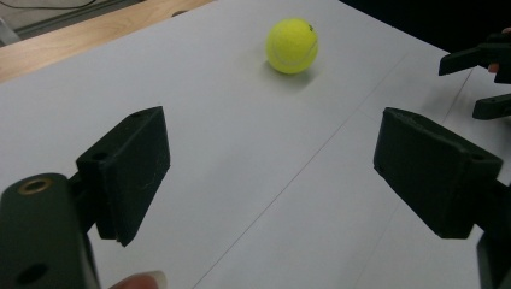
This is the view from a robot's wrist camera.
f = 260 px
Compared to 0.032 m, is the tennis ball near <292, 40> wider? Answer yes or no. yes
